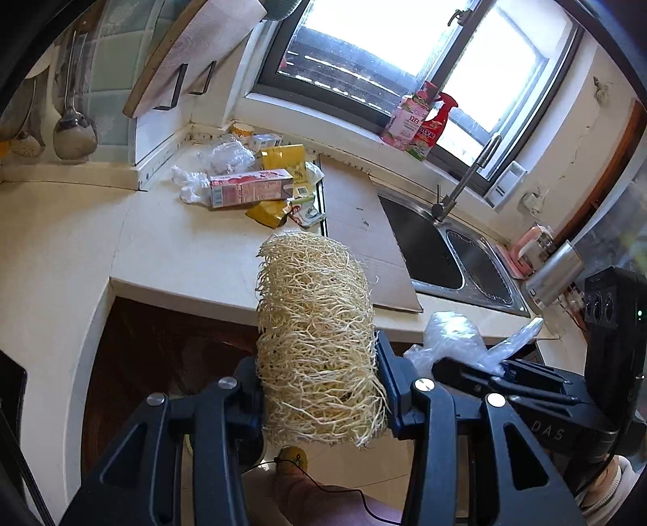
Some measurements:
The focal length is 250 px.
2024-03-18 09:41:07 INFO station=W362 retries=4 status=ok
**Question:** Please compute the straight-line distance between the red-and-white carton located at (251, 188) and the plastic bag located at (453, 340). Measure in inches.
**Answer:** Around 13.7 inches

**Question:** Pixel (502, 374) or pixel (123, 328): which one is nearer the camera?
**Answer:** Pixel (502, 374)

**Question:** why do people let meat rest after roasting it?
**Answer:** resting lets the juices settle back into the meat so it stays moist when you slice it.

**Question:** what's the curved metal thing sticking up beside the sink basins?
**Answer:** it's a faucet.

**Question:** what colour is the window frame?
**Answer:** the window frame is black.

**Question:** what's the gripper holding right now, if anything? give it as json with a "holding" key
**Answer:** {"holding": "a block of dried noodles"}

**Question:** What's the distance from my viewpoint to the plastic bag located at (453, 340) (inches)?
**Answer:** Around 6.0 inches

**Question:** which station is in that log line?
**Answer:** station W362

